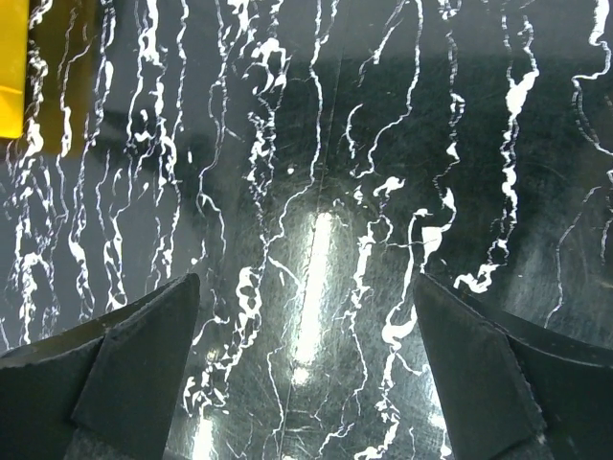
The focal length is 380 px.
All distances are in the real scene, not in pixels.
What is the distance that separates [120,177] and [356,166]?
24.4 cm

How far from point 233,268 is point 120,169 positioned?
6.36 inches

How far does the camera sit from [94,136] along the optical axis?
38.5 cm

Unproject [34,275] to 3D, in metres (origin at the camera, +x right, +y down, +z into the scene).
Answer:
(-0.322, 0.048, 0.434)

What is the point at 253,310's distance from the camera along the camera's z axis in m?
0.326

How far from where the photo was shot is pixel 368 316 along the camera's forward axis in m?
0.288

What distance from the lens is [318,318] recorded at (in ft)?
0.995

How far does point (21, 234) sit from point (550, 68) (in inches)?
21.41

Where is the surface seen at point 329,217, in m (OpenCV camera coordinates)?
(0.015, -0.013, 0.295)

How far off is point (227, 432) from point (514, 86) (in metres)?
0.364

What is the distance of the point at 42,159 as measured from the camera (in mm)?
417

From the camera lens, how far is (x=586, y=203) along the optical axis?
0.231m

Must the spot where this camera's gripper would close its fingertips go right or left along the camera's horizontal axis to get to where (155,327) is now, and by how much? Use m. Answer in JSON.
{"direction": "left", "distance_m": 0.043}

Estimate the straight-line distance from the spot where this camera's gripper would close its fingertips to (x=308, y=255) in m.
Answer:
0.154

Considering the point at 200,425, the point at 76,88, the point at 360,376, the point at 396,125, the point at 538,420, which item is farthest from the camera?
the point at 76,88

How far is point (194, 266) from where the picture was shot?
34.7 cm

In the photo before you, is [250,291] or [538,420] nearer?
[538,420]

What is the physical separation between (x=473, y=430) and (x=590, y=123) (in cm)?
22.0

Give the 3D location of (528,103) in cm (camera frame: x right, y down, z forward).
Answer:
(14.1, -8.4, 24.0)

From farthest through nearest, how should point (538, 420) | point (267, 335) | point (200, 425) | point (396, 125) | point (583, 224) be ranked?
point (200, 425) > point (267, 335) > point (396, 125) > point (583, 224) > point (538, 420)

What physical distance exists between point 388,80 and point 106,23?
0.295 meters

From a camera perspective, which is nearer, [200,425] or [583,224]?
[583,224]

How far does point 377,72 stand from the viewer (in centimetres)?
27.4

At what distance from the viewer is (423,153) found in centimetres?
26.6

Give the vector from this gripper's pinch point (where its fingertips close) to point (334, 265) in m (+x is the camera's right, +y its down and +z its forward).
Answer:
(0.021, 0.006, 0.146)

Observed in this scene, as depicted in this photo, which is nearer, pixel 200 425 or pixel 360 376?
pixel 360 376

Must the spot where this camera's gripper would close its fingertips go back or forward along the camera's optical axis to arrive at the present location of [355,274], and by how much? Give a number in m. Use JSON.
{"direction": "forward", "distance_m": 0.140}
